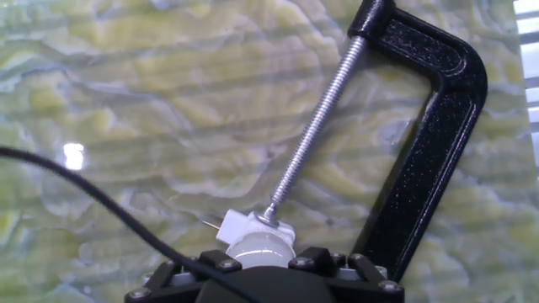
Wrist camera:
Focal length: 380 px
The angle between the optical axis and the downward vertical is 2°.
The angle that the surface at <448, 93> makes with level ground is 6°.
